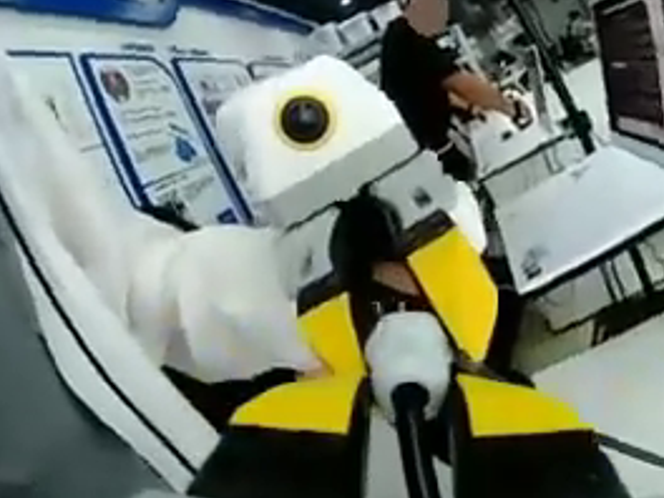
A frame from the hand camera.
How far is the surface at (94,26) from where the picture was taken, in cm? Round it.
Roughly 218 cm from the viewpoint.
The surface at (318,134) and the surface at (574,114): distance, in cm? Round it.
Roughly 134 cm in a straight line.
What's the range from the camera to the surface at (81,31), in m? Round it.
2.09 m or so.
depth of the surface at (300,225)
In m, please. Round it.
Depth: 0.25 m.
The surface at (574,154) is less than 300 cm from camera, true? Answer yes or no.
yes
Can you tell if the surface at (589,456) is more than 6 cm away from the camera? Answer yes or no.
yes
